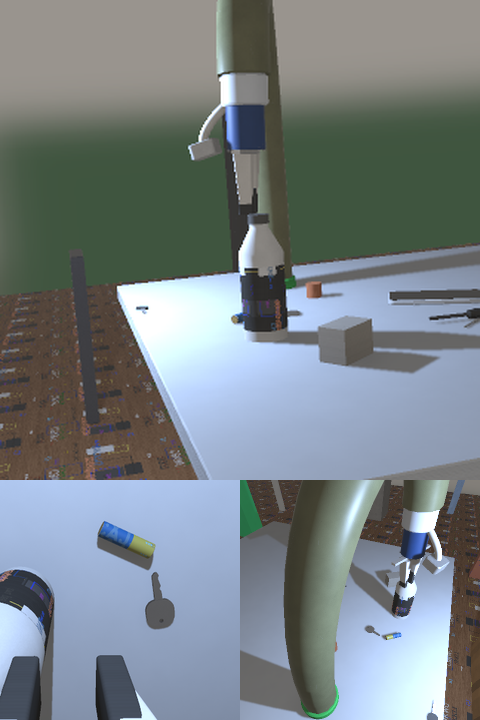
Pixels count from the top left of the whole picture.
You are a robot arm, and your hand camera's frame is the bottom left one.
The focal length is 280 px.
**Question:** Which is the more distant of the spot at pixel [51, 491] and the spot at pixel [10, 614]?
**Answer:** The spot at pixel [51, 491]

**Question:** Which is the more distant of the spot at pixel [171, 698] and the battery located at [126, 540]?
**Answer:** The spot at pixel [171, 698]

**Question:** Which is the more distant of the key located at [159, 606] and the spot at pixel [206, 705]?
**Answer:** The spot at pixel [206, 705]

**Question:** Which is the more distant of the spot at pixel [204, 705] and the spot at pixel [189, 514]?
**Answer:** The spot at pixel [204, 705]

